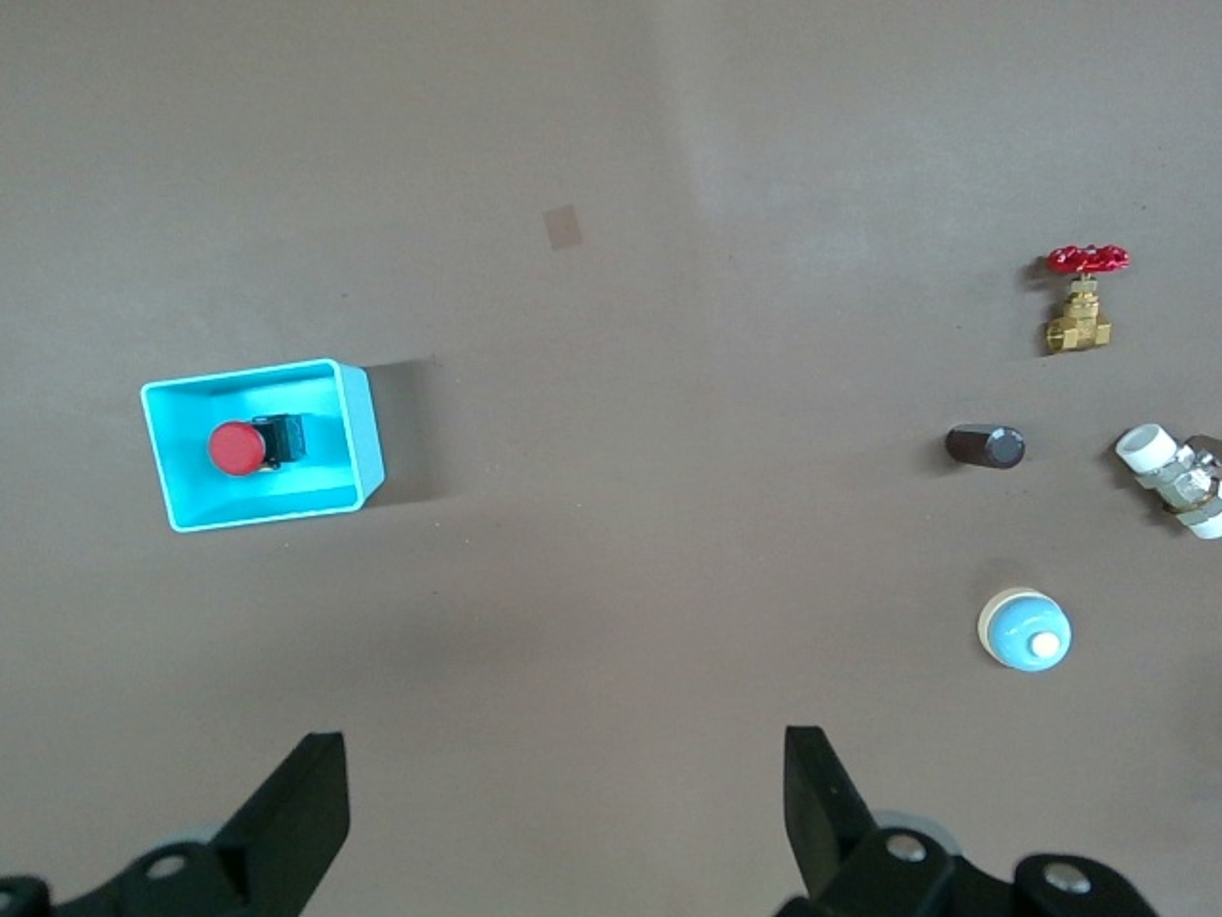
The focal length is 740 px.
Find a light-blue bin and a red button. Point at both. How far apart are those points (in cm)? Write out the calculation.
Light-blue bin: at (333, 478), depth ≈ 59.4 cm
Red button: at (235, 447), depth ≈ 51.3 cm
Difference in the image plane ≈ 4.3 cm
Depth difference = 59.4 - 51.3 = 8.1 cm
Total distance = sqrt(difference in the image plane^2 + depth difference^2) = sqrt(4.3^2 + 8.1^2) = 9.2 cm
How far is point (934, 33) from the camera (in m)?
0.53
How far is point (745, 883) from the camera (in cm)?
64.1
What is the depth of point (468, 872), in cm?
64.7
